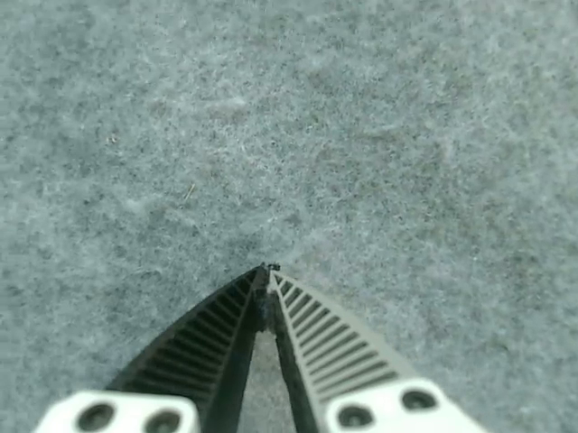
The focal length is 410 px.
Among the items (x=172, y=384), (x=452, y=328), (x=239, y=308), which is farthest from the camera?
(x=452, y=328)

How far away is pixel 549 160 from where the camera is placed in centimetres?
13.2

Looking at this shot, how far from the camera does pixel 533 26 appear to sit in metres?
0.137

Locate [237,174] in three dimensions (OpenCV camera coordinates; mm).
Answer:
(-17, -14, 139)

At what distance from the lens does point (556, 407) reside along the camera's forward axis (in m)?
0.126

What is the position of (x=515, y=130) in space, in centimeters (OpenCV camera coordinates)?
(7.4, -2.8, 13.4)

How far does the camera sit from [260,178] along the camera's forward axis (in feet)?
0.455

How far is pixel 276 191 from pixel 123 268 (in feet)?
0.192

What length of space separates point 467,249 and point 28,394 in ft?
0.507

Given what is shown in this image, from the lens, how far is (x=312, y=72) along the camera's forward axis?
0.140 meters

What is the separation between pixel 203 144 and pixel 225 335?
70 millimetres

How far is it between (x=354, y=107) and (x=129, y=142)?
79mm

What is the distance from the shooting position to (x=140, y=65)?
0.145m

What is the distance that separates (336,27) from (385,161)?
5.0 cm

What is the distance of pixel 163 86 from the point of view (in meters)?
0.144

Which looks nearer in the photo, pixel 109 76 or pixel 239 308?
pixel 239 308

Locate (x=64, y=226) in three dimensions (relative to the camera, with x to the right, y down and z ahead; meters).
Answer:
(-0.078, 0.004, 0.142)

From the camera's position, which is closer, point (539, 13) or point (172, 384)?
point (172, 384)

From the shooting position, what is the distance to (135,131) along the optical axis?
0.143 meters

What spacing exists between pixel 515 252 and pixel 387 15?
8.9cm

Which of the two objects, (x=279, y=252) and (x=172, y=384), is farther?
(x=279, y=252)

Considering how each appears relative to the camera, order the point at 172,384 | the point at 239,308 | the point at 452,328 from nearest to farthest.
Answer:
the point at 172,384, the point at 239,308, the point at 452,328

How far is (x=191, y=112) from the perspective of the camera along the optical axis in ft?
0.467
